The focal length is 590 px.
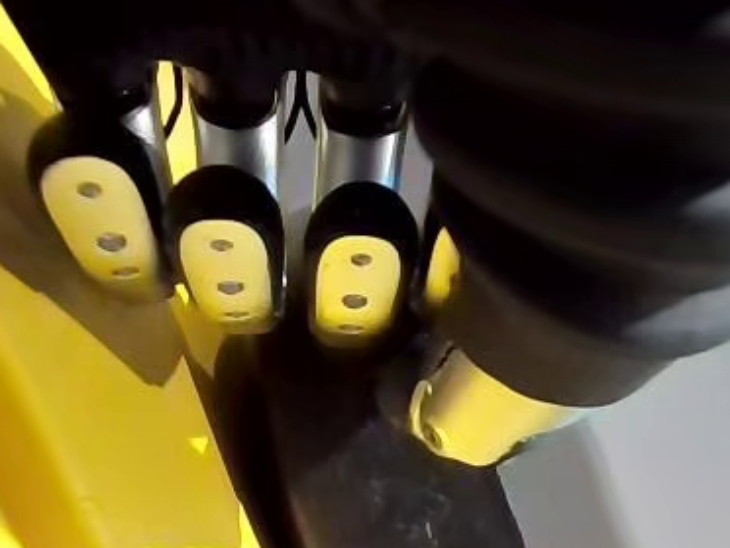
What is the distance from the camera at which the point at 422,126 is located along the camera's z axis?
6.8 centimetres

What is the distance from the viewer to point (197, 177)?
0.357ft

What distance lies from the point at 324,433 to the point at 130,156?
71 millimetres

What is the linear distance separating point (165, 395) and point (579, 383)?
0.080 metres

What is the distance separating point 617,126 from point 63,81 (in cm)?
7.6

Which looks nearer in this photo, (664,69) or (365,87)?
(664,69)

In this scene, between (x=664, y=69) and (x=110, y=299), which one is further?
(x=110, y=299)

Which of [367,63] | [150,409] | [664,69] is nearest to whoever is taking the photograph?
[664,69]

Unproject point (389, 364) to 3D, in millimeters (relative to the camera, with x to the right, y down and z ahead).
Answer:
(5, 20, 128)

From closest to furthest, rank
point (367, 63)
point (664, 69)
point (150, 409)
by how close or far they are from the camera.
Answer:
point (664, 69) → point (367, 63) → point (150, 409)

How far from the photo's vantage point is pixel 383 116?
0.112m

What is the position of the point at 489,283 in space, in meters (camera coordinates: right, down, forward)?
(0.015, 0.001, 0.071)

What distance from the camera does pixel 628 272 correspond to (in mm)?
61

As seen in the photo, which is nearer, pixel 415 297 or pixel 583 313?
pixel 583 313

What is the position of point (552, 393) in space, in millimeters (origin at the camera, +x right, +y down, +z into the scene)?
(26, 17, 80)

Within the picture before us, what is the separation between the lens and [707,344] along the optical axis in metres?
0.069

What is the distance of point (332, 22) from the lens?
70 millimetres

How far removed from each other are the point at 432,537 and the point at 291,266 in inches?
3.00

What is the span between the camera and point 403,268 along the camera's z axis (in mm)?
108

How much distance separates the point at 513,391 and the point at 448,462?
4.8 cm

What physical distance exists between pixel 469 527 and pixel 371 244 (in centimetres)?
7.3

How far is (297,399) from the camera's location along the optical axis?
13.6 cm

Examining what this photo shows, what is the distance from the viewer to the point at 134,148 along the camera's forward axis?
0.095 m
